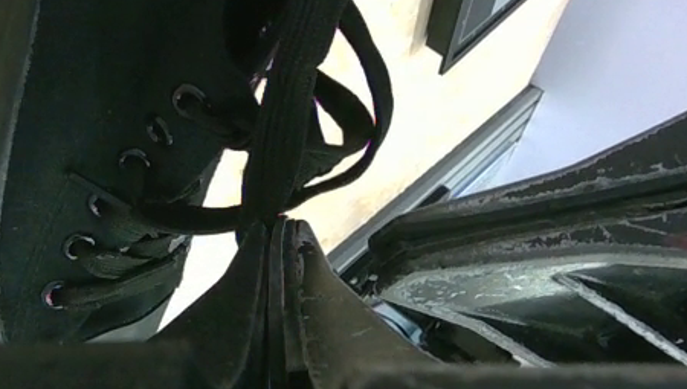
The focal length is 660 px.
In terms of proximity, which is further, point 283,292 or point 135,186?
point 135,186

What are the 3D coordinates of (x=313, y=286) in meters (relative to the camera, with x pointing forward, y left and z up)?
(0.107, 0.005, -0.014)

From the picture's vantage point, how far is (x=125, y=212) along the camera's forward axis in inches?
7.12

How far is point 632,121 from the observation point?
757 mm

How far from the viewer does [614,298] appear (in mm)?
147

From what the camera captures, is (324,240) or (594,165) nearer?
(594,165)

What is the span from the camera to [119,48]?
0.492 ft

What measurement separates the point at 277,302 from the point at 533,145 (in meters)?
0.795

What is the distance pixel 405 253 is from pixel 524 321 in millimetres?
41

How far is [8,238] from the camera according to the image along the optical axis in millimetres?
167

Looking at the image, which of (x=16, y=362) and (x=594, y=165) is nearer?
(x=16, y=362)

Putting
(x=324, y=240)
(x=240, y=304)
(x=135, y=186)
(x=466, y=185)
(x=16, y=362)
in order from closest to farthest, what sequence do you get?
1. (x=16, y=362)
2. (x=240, y=304)
3. (x=135, y=186)
4. (x=324, y=240)
5. (x=466, y=185)

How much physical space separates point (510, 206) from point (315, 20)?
0.197 ft

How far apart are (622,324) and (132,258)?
0.133 m

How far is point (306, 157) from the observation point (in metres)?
0.153

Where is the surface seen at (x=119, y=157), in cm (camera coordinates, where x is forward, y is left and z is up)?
(17.0, 5.9, 1.0)

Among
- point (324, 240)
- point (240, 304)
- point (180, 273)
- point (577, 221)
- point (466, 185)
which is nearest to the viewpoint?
point (240, 304)

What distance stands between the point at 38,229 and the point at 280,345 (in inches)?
4.43

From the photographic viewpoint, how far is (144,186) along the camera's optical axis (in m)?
0.180

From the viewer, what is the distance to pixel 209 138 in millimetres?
175

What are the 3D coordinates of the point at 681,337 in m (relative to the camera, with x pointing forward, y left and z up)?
(0.157, -0.075, -0.032)

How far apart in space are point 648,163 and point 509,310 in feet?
0.141

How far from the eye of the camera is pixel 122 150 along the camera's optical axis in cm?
16.9
